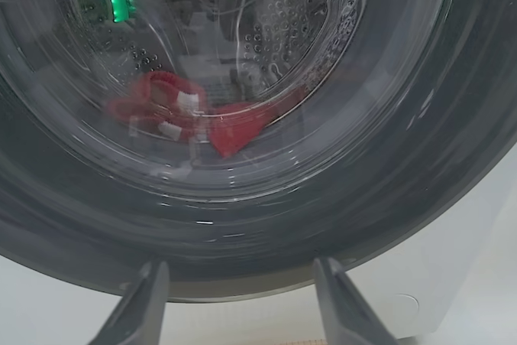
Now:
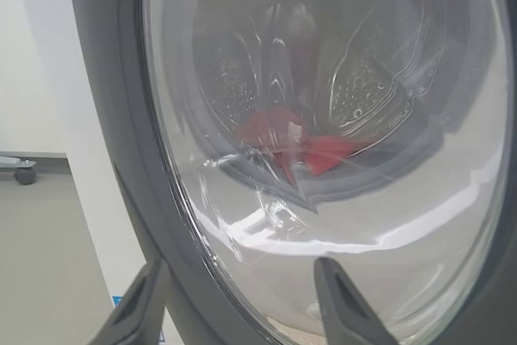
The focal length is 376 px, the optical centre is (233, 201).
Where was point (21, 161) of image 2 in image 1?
out of view
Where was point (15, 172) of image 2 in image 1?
out of view
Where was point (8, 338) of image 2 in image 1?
out of view
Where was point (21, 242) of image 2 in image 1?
out of view
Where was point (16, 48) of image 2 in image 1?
out of view
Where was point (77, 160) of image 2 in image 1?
out of view
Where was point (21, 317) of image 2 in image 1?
out of view
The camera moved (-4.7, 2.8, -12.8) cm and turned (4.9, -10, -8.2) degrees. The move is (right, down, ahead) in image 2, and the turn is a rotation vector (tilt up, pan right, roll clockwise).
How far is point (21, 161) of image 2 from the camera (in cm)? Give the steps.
In image 1: out of view, so can't triangulate
Depth ≈ 109.9 cm
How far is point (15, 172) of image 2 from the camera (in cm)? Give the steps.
In image 1: out of view, so can't triangulate
Depth ≈ 110.9 cm
